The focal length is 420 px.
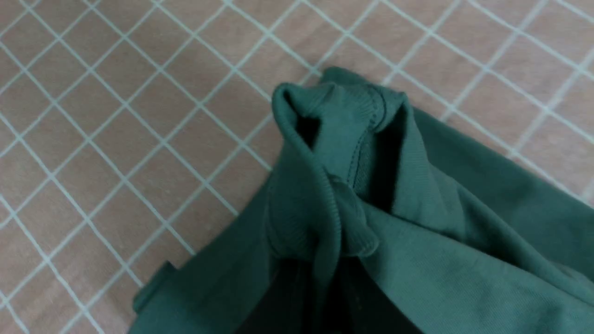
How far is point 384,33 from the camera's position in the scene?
33.9 centimetres

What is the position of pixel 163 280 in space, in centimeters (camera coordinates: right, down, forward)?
(-10.0, 7.4, 29.7)

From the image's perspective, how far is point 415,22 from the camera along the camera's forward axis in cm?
33.8

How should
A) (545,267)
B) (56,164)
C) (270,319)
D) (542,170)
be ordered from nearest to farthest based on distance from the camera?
(270,319)
(545,267)
(542,170)
(56,164)

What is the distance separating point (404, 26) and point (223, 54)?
0.490 ft

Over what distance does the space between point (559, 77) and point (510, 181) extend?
0.094 meters

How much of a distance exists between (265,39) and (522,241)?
245 mm

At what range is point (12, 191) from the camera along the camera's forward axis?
337 mm

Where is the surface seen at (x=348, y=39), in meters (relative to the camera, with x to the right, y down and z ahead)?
(0.035, -0.109, 0.342)

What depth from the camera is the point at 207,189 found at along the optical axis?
1.036 feet

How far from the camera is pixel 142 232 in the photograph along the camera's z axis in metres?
0.311

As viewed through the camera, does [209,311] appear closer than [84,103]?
Yes

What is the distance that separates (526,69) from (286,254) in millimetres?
284

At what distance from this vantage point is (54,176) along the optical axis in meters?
0.336

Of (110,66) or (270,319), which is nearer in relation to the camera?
(270,319)

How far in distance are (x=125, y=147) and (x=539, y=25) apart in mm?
336

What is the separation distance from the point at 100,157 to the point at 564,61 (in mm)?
361

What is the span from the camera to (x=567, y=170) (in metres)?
0.285

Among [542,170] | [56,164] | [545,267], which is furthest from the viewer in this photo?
[56,164]

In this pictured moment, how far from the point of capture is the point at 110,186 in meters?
0.327

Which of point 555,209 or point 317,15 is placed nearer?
point 555,209

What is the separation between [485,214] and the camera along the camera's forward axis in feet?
0.877

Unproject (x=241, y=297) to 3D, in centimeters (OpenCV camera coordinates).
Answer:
(-4.2, 8.0, 27.4)
